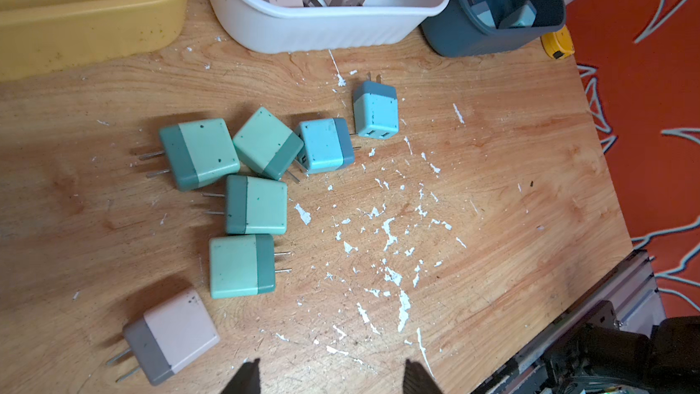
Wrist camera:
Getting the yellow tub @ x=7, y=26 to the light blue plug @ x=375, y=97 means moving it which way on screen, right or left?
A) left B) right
B) right
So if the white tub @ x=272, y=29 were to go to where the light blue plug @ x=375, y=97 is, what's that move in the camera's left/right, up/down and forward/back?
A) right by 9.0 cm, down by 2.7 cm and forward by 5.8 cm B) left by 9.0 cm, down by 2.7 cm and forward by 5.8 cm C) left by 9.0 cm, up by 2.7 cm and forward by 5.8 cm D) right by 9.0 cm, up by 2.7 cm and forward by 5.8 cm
A) right by 9.0 cm, down by 2.7 cm and forward by 5.8 cm
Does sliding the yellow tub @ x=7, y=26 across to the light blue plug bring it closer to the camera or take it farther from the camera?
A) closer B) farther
B) farther
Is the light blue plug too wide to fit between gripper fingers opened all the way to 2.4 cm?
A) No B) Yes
B) Yes
